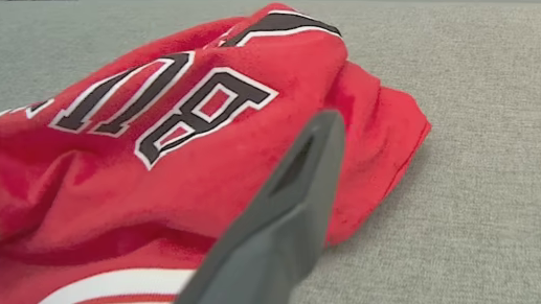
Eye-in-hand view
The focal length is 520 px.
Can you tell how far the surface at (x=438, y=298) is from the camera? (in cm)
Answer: About 20.8 cm
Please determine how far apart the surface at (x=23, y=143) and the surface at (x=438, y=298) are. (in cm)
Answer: About 19.4 cm
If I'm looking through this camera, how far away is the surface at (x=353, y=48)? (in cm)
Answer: About 36.2 cm
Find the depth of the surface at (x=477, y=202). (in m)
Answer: About 0.234 m
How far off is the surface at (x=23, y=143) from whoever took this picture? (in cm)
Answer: About 26.6 cm
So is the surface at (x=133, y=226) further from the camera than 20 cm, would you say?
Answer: Yes
